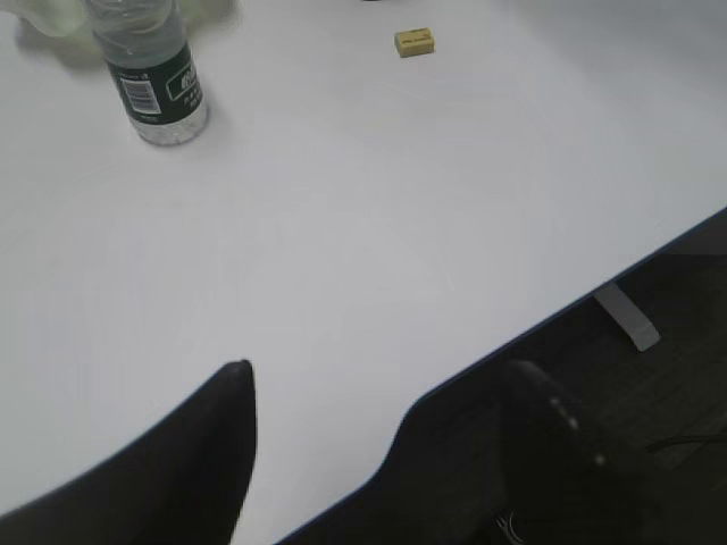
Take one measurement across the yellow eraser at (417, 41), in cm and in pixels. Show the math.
Physical size ≈ 3.3 cm
Edges: (397, 45), (433, 39)
Size in the image = √((433 − 397)² + (45 − 39)²) = 36 px
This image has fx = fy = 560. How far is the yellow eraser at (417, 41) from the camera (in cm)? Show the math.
Depth = focal length × physical size ÷ size in the image = 560 × 3.3 ÷ 36 = 51.3 cm
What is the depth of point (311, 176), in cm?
42.2
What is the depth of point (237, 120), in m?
0.451
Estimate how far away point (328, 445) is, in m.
0.317
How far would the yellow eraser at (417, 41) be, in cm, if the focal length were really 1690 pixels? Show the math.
Depth = focal length × physical size ÷ size in the image = 1690 × 3.3 ÷ 36 = 154.9 cm
